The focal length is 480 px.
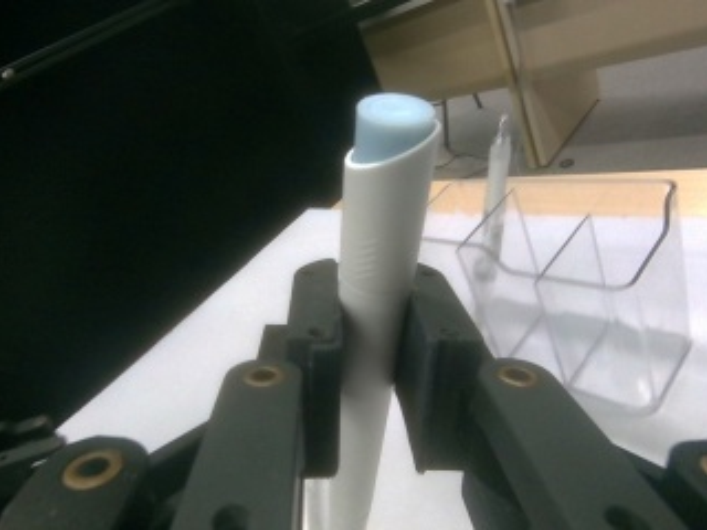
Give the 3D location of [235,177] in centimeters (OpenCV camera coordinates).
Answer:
(-33.7, -24.8, 134.5)

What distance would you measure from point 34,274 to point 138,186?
314 millimetres

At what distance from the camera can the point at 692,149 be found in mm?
1555

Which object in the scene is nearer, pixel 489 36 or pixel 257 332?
pixel 257 332

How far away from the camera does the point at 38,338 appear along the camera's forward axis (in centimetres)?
102.6

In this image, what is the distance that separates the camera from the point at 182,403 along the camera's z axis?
0.42 m

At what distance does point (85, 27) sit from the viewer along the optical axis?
108.1 centimetres

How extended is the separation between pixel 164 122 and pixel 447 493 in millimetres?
1194

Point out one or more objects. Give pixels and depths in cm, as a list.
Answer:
- white pen (381, 321): 8.5 cm

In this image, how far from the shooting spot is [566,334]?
251 millimetres

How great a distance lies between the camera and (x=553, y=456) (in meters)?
0.06

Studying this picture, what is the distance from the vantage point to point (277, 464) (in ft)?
0.17

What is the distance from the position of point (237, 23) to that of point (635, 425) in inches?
55.11

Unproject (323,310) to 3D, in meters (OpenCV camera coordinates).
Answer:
(-0.005, 0.008, 0.084)

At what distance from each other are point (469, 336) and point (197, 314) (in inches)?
20.23

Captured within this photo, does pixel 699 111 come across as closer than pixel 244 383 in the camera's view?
No

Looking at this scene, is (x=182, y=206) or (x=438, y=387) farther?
(x=182, y=206)

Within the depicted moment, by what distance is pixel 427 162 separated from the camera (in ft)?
0.24
